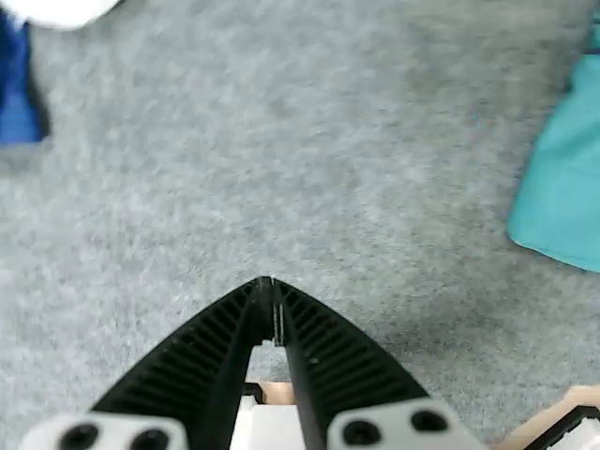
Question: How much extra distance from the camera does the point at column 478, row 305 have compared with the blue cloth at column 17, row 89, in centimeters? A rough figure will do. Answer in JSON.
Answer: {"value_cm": 5}

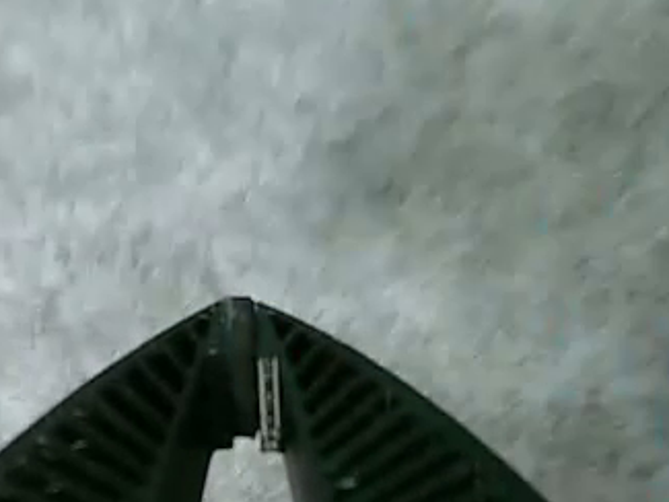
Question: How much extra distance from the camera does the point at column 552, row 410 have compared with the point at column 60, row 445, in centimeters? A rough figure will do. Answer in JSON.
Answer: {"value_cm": 7}

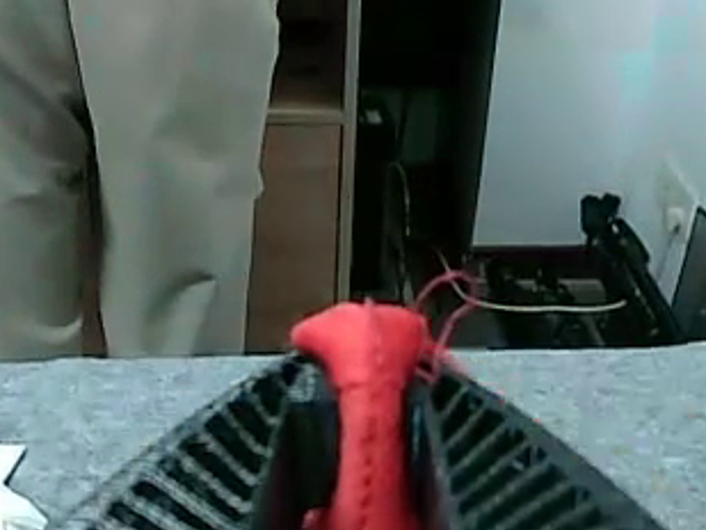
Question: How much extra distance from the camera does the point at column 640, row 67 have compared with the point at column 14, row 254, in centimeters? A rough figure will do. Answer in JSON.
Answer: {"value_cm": 65}

